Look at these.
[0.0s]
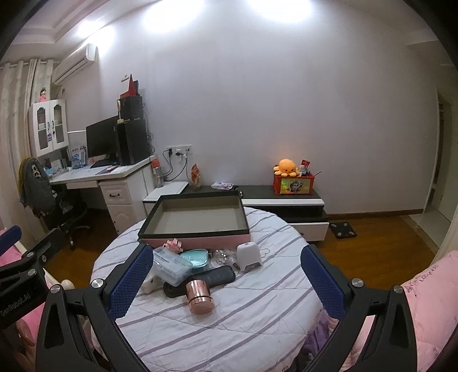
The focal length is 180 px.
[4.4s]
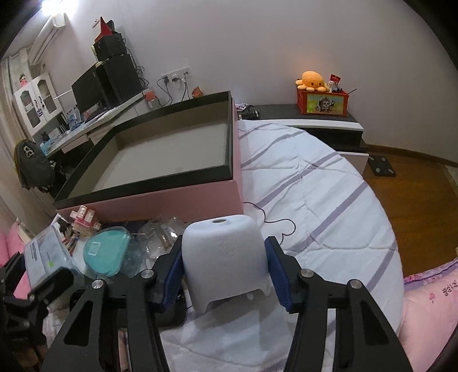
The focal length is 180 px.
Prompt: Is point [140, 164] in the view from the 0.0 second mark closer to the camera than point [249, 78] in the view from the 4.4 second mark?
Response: No

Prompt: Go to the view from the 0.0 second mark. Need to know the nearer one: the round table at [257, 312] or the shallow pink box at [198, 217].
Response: The round table

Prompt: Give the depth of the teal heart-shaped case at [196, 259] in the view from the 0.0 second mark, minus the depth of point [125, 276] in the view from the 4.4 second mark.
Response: 23.7 cm

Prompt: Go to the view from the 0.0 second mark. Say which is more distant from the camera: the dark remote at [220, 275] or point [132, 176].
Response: Point [132, 176]

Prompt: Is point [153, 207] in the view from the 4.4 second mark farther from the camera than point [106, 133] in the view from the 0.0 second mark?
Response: No

